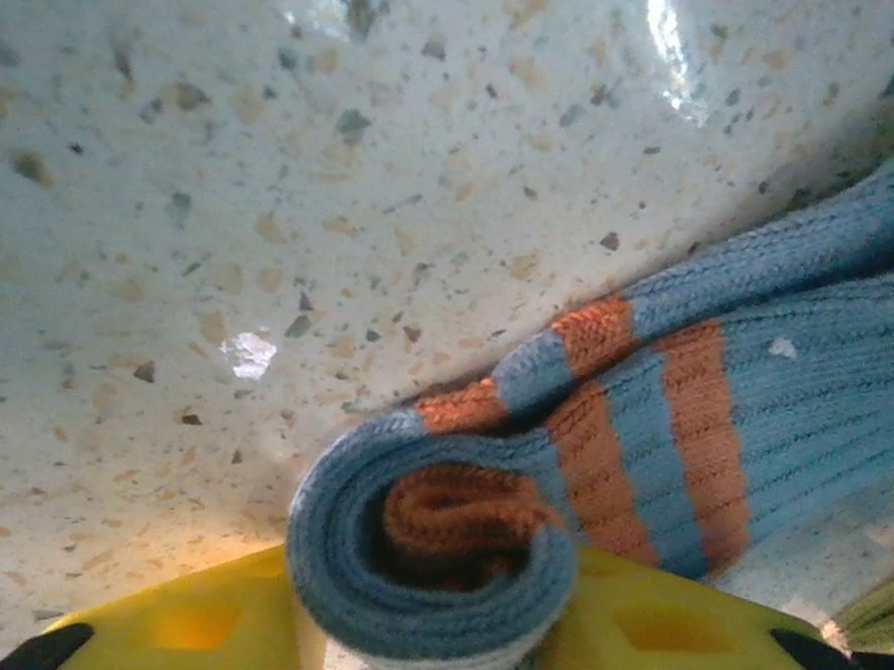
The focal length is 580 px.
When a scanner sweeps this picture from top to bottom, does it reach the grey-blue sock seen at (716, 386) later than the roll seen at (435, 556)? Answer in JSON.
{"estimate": "no"}

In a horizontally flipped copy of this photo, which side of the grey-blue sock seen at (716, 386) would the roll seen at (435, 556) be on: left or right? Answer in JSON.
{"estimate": "right"}

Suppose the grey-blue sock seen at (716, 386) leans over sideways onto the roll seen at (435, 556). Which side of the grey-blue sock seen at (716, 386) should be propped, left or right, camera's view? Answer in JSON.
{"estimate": "left"}

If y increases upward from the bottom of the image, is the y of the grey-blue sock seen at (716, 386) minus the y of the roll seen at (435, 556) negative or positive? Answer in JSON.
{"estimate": "positive"}

